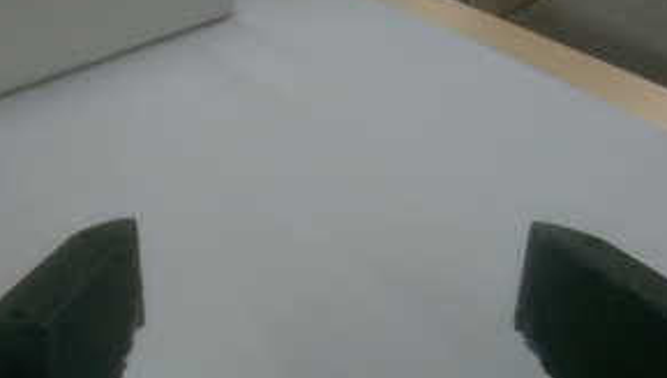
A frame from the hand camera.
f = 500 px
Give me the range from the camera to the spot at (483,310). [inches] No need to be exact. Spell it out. Nine inches
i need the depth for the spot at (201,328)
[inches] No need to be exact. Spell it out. Eight inches
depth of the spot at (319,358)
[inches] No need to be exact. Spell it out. Eight inches
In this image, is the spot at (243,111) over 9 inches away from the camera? Yes
